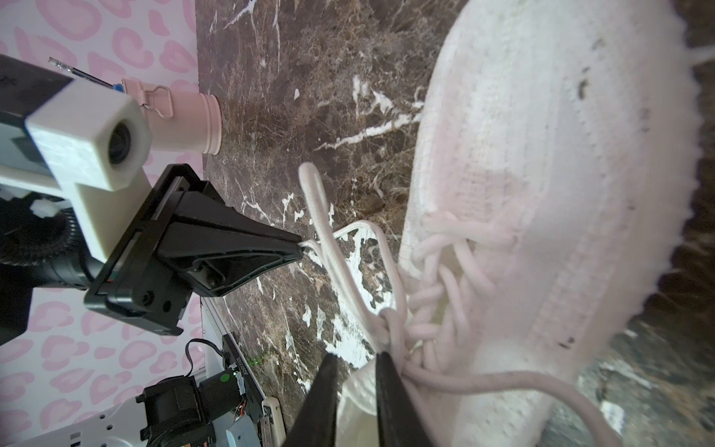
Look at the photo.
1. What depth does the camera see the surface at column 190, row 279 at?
17 centimetres.
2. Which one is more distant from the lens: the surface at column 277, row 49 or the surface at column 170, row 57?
The surface at column 170, row 57.
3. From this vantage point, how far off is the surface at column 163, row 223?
15 centimetres.
